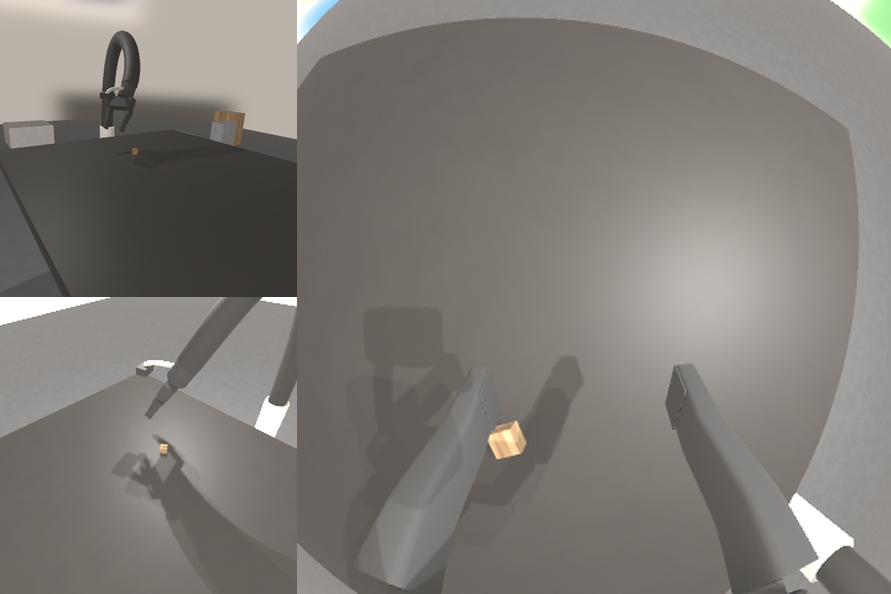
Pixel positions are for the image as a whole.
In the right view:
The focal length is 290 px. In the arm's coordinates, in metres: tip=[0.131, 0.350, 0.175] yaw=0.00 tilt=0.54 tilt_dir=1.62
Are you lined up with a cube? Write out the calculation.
Cube: pixel (507, 440)
Going straight down, the gripper lands at: (586, 356)
Offset right in the picture ~ -0.062 m
Offset up in the picture ~ -0.063 m
Picture right, in the arm's axes = (cos(yaw), sin(yaw)) = (cos(0.00), sin(0.00)) = (1.000, 0.000)
Picture up, in the arm's axes = (-sin(yaw), cos(yaw)) = (0.000, 1.000)
Move = offset right * picture right + offset up * picture up = -0.062 * (1.000, 0.000) + (-0.063) * (0.000, 1.000) = (-0.062, -0.063) m
New position = tip + move = (0.131, 0.350) + (-0.062, -0.063) = (0.069, 0.287) m
Distance to move = sqrt((-0.062)**2 + (-0.063)**2) = 0.088 m
Lined up (within 0.02 m)? 0.088 >= 0.02, so no
